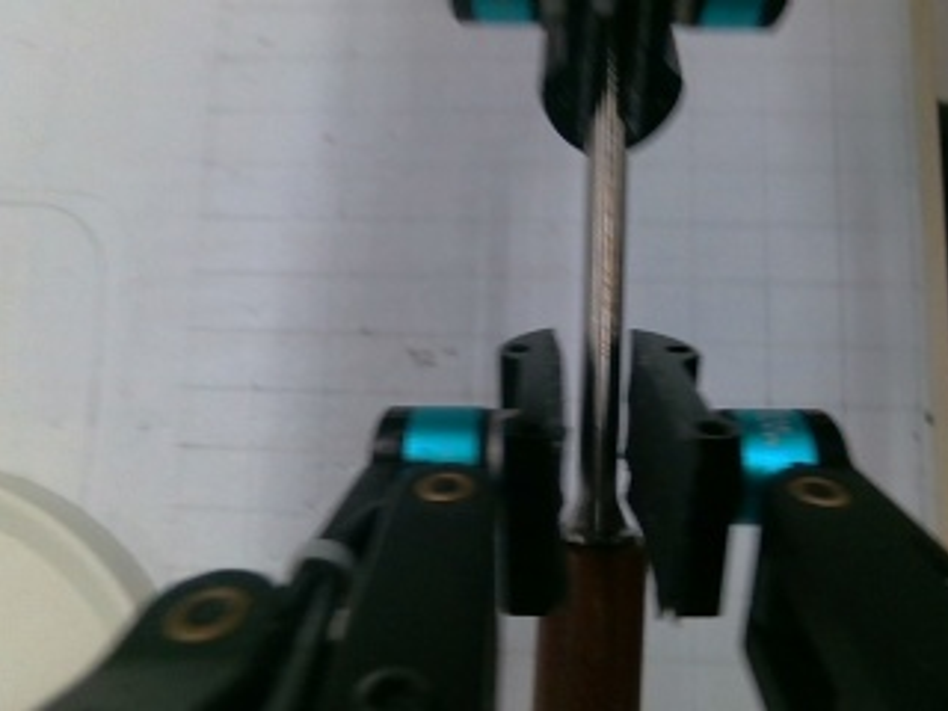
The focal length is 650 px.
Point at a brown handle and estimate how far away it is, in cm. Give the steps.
Position in the image: (588, 665)
Edge pixels: (541, 622), (642, 628)
Apparent span = √((642 - 541)² + (628 - 622)²) = 101 px
Physical span ≈ 1.4 cm
Distance = focal length · physical span / apparent span = 650 · 1.4 / 101 = 9.0 cm
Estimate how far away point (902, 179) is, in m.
0.21
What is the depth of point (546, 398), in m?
0.08
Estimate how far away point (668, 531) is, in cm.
7.8
